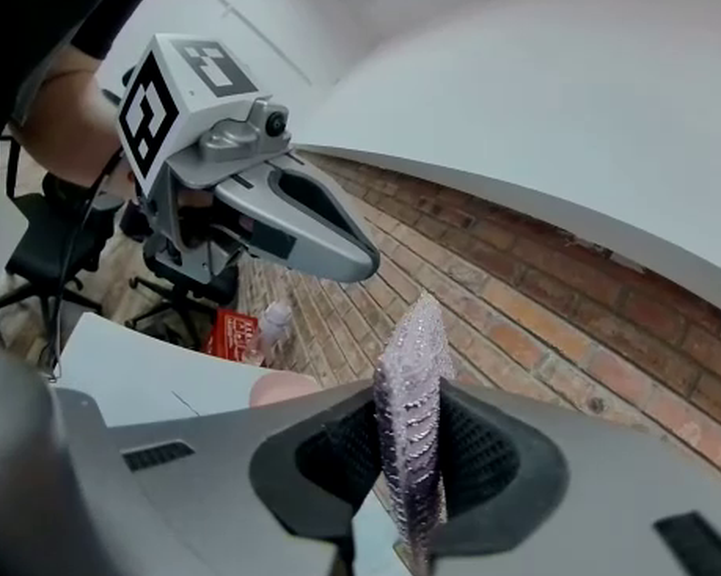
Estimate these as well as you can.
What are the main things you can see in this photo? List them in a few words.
two grippers, purple glittery object, black chairs, red box, brick wall, person's arm
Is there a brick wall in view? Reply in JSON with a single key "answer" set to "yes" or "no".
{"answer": "yes"}
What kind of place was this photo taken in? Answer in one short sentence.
It is an indoor room with a brick wall, a white table and black office chairs.
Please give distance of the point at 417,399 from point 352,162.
roughly 51.4 in
